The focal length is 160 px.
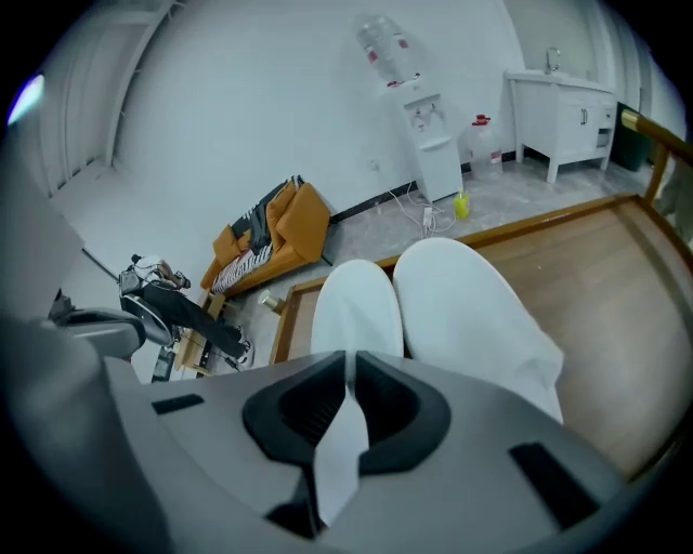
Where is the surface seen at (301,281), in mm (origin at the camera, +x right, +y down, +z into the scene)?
(-465, 71, 1449)

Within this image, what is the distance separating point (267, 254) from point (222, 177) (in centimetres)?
102.3

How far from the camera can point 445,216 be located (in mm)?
1036

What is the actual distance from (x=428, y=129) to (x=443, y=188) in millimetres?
454

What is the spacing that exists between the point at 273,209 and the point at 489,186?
161.8cm

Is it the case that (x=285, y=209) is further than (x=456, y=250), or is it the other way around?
(x=285, y=209)

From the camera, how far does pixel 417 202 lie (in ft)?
4.12

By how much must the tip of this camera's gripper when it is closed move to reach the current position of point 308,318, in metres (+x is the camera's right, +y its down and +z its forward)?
(-0.053, 0.008, 0.107)

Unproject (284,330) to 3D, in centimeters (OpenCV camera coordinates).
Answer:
(-9.1, 7.6, 20.3)

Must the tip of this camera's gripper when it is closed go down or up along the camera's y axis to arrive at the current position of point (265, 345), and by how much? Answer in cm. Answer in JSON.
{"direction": "down", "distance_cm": 56.0}

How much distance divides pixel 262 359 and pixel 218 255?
153.5cm

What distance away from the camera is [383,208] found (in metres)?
1.45

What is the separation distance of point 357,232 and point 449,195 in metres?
0.83

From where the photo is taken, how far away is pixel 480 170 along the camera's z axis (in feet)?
3.26

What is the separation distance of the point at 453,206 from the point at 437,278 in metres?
1.24

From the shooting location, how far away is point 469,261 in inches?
5.18

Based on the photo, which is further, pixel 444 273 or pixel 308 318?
pixel 308 318

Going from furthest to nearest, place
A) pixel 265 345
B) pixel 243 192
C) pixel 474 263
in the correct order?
pixel 243 192 > pixel 265 345 > pixel 474 263

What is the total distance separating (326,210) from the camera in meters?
1.55

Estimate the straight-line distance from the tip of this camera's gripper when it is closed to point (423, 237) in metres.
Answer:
1.10

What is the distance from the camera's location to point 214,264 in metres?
1.79

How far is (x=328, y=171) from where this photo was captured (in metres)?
1.28

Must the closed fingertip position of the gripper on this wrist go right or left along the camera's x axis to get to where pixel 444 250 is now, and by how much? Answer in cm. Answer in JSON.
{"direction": "right", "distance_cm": 9.5}

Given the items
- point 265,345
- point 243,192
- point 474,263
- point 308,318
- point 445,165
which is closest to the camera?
point 474,263

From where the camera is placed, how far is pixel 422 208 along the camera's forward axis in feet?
3.91

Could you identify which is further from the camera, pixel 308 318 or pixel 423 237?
pixel 423 237

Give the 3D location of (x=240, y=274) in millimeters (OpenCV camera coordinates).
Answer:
(-1085, 1, 1406)
